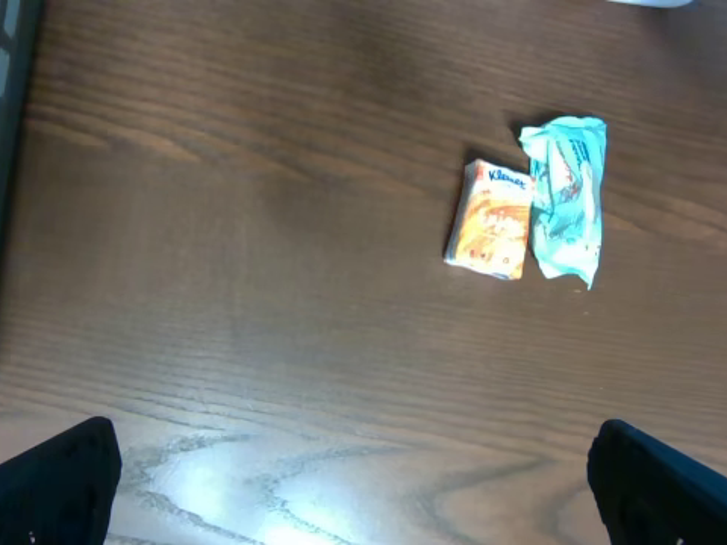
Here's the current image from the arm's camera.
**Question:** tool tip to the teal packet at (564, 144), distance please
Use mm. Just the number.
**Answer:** 308

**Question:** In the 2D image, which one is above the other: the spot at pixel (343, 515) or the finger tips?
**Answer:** The finger tips.

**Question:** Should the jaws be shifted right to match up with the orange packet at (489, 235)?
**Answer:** Yes.

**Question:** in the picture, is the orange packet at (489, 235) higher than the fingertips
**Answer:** Yes.

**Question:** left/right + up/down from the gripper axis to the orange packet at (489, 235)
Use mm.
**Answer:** 92 to the right, 51 down

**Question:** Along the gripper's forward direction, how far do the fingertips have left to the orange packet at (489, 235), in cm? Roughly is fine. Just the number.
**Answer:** 24

